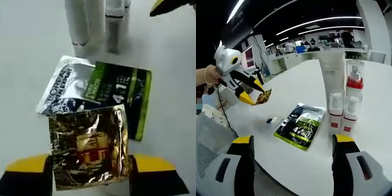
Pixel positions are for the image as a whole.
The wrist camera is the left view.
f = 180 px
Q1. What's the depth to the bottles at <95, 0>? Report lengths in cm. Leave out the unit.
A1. 25.8

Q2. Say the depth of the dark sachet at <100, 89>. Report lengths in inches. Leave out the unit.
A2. 10.9

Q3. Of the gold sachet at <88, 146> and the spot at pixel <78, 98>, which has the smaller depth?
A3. gold sachet at <88, 146>

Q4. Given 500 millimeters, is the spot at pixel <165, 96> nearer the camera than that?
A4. Yes

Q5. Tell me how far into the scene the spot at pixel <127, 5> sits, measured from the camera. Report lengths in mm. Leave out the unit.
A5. 261

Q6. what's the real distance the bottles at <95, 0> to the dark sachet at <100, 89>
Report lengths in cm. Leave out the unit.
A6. 14.5

